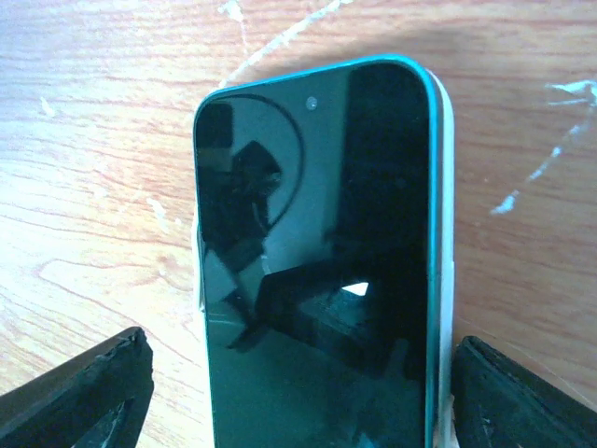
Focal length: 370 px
To center the phone at column 324, row 165 on the gripper's axis, what sideways and vertical motion is required? Use cm. Count right and down as positive.
(0.5, -4.4)
What is the remaining forward travel for the fingers to reach the phone at column 324, row 165? Use cm.
1.6
